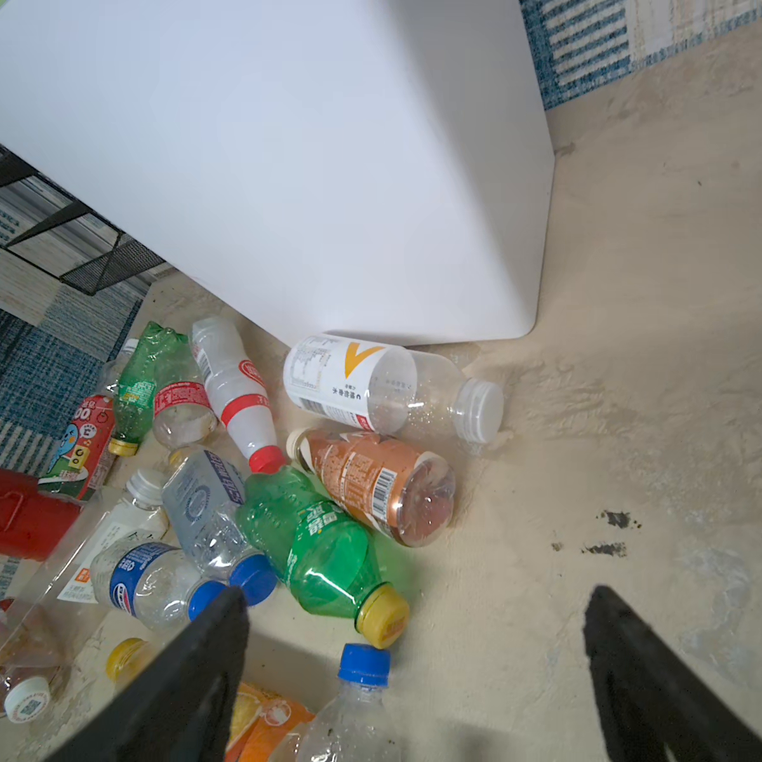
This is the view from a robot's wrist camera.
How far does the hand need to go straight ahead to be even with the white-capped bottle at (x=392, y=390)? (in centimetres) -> 22.4 cm
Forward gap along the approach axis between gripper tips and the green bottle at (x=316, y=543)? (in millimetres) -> 144 mm
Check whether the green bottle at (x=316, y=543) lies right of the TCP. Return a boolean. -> false
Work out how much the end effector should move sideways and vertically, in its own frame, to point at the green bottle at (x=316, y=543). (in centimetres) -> left: 6.8 cm, down: 12.9 cm
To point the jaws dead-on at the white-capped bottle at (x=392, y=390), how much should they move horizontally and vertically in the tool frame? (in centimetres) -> left: 2.1 cm, down: 6.4 cm
